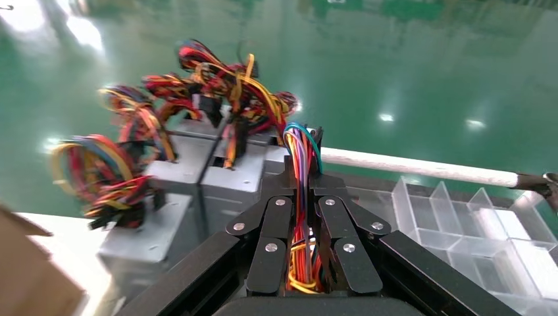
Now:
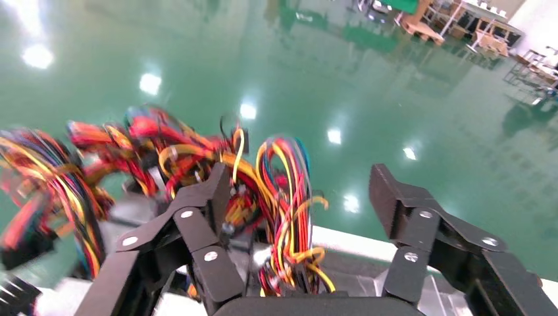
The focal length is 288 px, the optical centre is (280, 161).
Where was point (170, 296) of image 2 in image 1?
[214, 167]
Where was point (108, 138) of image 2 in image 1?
[168, 83]
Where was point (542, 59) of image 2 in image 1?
out of view
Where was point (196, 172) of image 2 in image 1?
[222, 89]
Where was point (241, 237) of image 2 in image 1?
[258, 137]
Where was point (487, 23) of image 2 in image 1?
out of view
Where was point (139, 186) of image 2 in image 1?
[191, 115]
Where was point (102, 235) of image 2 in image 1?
[171, 142]
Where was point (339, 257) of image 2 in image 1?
[361, 177]
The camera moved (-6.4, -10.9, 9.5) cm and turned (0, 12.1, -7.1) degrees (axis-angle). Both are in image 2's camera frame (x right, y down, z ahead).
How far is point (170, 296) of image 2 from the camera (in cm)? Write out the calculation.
In image 1: (214, 167)
Lens distortion: small
Without the rotation = (214, 167) rotated by (0, -12.1, 7.1) degrees = (146, 155)
Parallax in y = 155 - 296 = -141 px
Pixels from centre = 155 - 161 = -6 px
Depth = (focal length × move down - pixels from centre × move ahead) / parallax = (288 × (-10.9) - (-6) × 9.5) / (-141) = (-3139.2 - (-57)) / (-141) = -3082.2 / (-141) = 21.9 cm
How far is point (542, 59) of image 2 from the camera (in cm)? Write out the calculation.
In image 1: out of view, so can't triangulate
Estimated depth ≈ 394.8 cm
